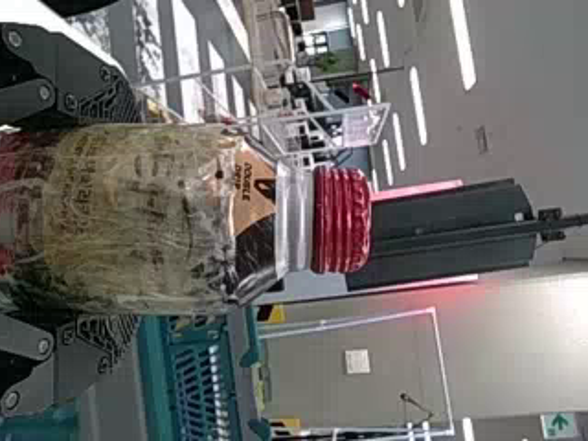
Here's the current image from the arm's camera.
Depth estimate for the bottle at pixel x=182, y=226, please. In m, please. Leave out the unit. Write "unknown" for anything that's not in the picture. 0.12
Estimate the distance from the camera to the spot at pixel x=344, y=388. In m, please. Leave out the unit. 2.22
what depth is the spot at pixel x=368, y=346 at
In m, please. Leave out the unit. 2.22
